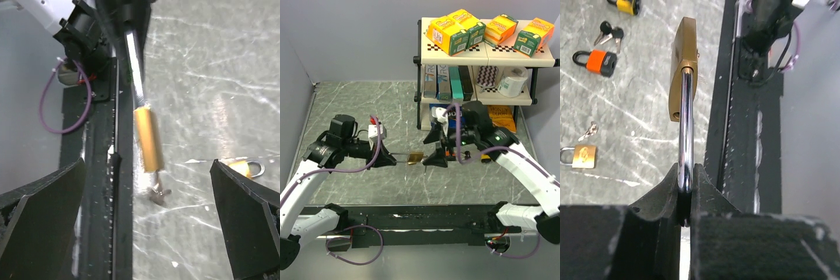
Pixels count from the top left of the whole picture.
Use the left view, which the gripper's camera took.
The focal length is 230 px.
If the gripper were to line up with the key at (158, 193), would it shift left or right? Tell me briefly.
Right, no doubt.
How far must you still advance to be level with the key at (158, 193), in inches? Tell me briefly.
Roughly 4.4 in ahead of the tips.
